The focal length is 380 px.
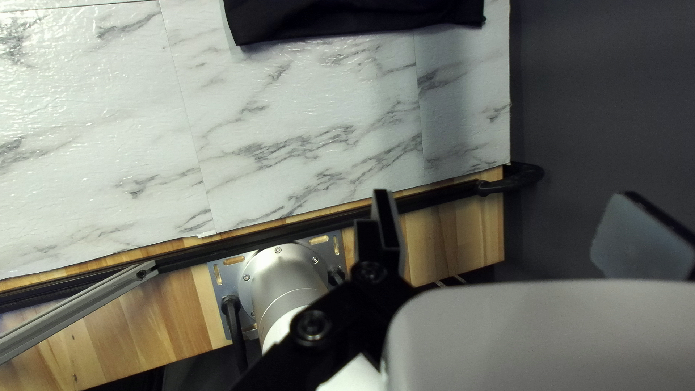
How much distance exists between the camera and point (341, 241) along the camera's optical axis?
553 mm

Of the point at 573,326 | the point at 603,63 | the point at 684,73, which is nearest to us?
the point at 573,326

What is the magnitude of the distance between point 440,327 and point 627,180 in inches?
22.23

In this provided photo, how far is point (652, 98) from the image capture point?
1.471 feet

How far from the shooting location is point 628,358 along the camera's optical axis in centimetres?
6.4

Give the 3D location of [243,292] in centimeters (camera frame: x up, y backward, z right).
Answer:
(-13.0, -52.2, -12.7)

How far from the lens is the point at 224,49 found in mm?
446

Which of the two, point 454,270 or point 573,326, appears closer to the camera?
point 573,326

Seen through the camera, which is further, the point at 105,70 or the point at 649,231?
the point at 105,70

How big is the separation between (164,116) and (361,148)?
0.25 m

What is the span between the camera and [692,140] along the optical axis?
0.42 metres

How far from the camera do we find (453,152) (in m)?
0.57

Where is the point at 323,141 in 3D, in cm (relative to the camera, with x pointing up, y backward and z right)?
(7.5, -50.7, -1.7)

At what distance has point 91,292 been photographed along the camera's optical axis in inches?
15.87

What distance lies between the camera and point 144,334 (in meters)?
0.50

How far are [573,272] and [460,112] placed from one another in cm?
33.3

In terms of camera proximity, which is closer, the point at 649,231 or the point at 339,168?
the point at 649,231

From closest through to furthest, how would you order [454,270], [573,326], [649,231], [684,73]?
[573,326]
[649,231]
[684,73]
[454,270]

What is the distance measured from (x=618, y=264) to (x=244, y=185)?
1.369ft

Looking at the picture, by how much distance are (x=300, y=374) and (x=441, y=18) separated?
528mm

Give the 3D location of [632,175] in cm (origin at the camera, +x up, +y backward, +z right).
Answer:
(2.8, -49.4, 38.4)

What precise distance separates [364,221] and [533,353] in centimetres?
7.9

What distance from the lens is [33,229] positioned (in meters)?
0.43
